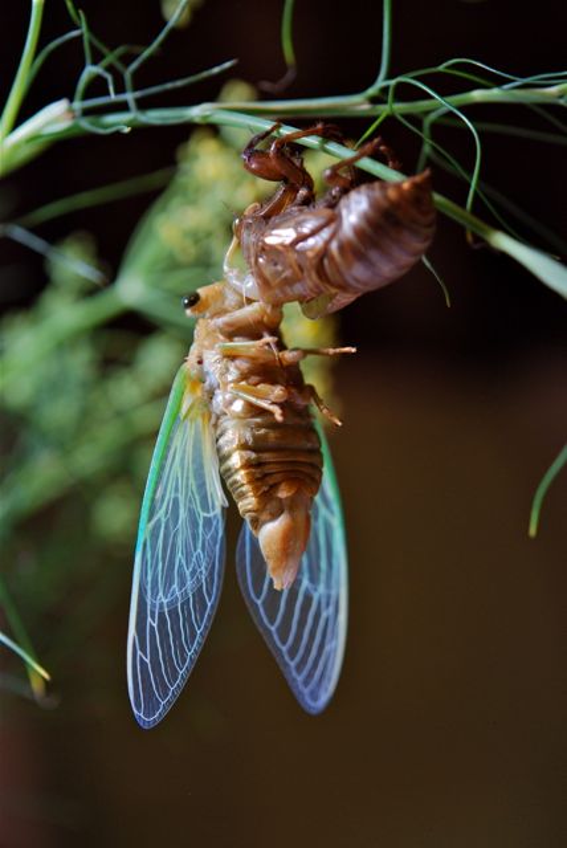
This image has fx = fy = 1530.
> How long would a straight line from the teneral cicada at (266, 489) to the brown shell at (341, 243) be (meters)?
They're about 0.032 m apart.
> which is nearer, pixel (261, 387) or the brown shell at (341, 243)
That would be the brown shell at (341, 243).
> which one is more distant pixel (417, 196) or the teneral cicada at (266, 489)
The teneral cicada at (266, 489) is the more distant one.
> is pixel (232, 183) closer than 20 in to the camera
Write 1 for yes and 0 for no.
1
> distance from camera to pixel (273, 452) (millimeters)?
The camera is 158 mm from pixel (273, 452).
